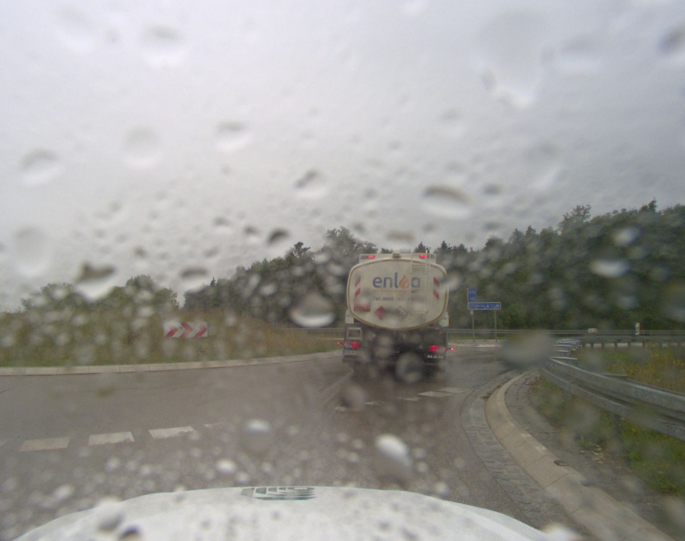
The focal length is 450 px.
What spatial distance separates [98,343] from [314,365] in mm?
7630

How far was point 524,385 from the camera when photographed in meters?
9.53

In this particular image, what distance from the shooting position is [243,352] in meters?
15.3

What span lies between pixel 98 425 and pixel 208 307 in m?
5.16

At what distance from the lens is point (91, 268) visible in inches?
535

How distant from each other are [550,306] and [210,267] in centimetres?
3856

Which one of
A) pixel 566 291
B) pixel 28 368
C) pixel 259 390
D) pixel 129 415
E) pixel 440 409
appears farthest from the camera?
pixel 566 291

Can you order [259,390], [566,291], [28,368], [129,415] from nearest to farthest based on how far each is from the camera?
[28,368] < [129,415] < [259,390] < [566,291]

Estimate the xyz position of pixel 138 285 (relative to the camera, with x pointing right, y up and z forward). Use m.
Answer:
(-6.83, -0.45, 14.22)

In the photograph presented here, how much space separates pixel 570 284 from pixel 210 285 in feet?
124

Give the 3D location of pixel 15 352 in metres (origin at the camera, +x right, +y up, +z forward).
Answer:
(-10.28, -2.47, 12.62)

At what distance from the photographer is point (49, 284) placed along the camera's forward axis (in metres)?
20.1

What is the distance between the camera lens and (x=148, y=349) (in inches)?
557

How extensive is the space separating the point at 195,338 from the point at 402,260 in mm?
7891

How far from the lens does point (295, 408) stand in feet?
23.8

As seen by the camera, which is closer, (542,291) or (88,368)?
(88,368)

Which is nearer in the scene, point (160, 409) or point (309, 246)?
point (309, 246)

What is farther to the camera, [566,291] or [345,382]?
[566,291]

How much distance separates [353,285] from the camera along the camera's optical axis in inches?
448

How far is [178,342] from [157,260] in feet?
9.39

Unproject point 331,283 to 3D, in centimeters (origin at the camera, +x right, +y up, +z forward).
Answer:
(-34, -33, 1143)

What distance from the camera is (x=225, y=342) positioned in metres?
15.1

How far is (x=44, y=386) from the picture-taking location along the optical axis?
8.69 meters
